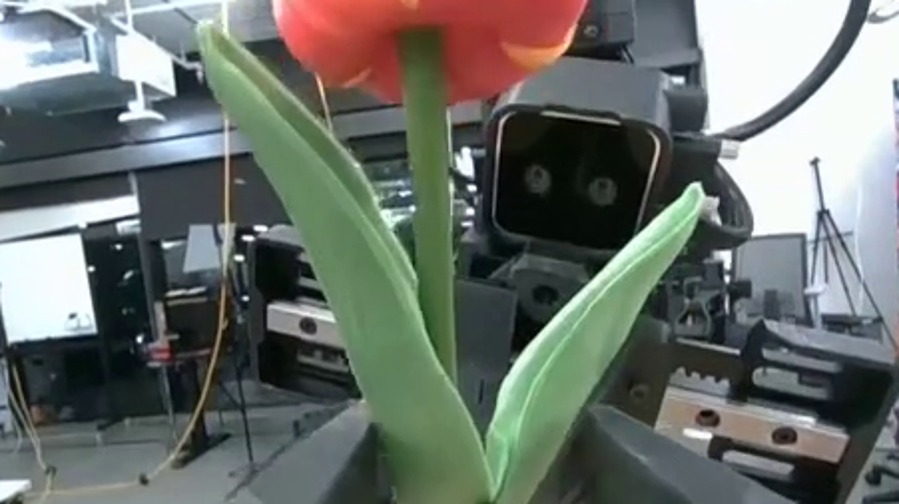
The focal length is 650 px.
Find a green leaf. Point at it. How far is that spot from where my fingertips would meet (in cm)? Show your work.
Where the fingertips would meet: at (479, 438), depth ≈ 11.0 cm
Green leaf: at (433, 445), depth ≈ 9.9 cm
Forward = object depth − fingertip depth = 9.9 − 11.0 = -1.1 cm
Right of the fingertips ≈ -0.8 cm
Down from the fingertips ≈ -0.1 cm
Straight-line distance = √(forward² + right² + down²) = √((-1.1)² + (-0.8)² + (-0.1)²) = 1.4 cm
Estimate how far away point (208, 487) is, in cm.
376.9
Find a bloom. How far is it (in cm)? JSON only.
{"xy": [503, 6], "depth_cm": 8.1}
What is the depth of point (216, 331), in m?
4.17
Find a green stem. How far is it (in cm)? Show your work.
Pixel: (419, 40)
Opposite edges: (419, 31), (446, 373)
Size in pixels = √((446 − 419)² + (373 − 31)²) = 343 px
True size ≈ 4.9 cm
Depth = focal length × true size / size in pixels = 650 × 4.9 / 343 = 9.3 cm
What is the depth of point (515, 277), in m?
0.19
